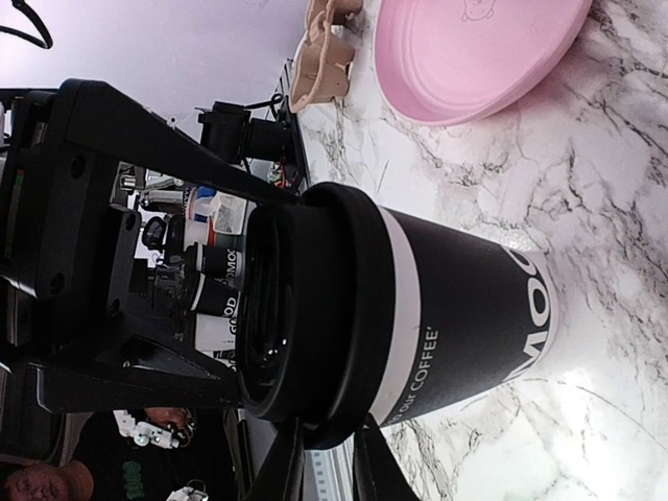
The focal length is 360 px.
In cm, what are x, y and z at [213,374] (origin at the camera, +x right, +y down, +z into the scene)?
(-4.3, 4.8, 12.7)

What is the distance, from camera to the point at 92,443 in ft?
2.701

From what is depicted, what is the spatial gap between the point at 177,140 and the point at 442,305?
0.286 ft

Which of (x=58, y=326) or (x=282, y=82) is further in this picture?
(x=282, y=82)

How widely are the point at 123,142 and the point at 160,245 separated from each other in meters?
2.522

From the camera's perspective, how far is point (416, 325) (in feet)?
0.280

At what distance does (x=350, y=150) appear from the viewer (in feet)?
1.142

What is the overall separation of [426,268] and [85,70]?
0.787 metres

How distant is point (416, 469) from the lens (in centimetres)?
20.6

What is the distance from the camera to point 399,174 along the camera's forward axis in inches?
10.49

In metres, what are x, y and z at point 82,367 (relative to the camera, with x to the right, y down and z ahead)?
(-0.083, 0.041, 0.099)

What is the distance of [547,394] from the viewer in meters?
0.134

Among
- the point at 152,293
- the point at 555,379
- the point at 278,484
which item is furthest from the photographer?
the point at 152,293

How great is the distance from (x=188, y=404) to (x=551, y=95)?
0.208 metres

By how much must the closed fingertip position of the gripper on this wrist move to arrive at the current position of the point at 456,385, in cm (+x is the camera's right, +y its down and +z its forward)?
(3.8, -1.0, 0.5)

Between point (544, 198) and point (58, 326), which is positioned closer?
point (58, 326)

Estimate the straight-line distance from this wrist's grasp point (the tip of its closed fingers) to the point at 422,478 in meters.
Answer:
0.160

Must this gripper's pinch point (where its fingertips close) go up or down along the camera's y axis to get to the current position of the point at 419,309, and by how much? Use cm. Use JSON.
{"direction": "up", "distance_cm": 3.7}

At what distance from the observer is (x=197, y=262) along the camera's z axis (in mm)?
756

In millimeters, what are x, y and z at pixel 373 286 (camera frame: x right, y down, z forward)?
(11, 9, 82)

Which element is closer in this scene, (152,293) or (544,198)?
(544,198)

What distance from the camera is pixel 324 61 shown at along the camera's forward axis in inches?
12.90

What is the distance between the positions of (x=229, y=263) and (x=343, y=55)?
0.563 metres

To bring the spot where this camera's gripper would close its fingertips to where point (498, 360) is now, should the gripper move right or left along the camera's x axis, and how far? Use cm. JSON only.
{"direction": "right", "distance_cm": 5.6}

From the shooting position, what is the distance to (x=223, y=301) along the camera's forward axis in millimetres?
719

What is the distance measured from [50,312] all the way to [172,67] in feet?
2.186

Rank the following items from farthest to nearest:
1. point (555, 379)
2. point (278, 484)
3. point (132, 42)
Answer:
point (132, 42), point (555, 379), point (278, 484)
